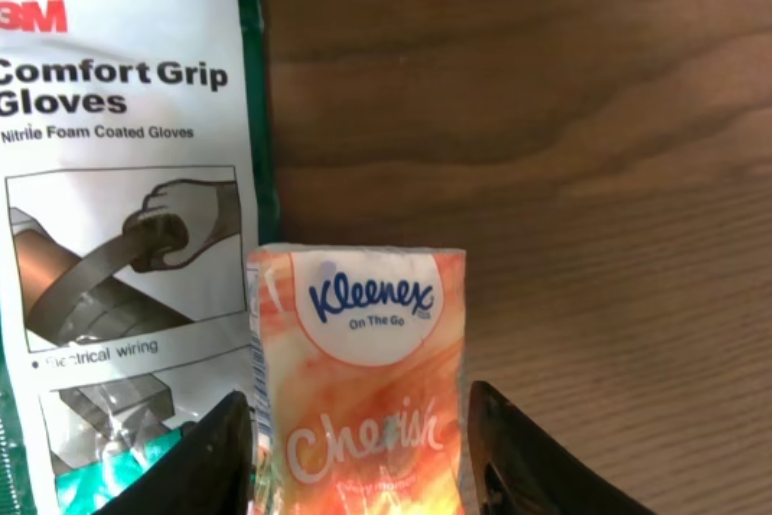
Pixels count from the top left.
Question: The orange Kleenex tissue pack at [358, 309]: nearer than 1 cm to the end effector's fingertips? Reply YES or NO.
Answer: NO

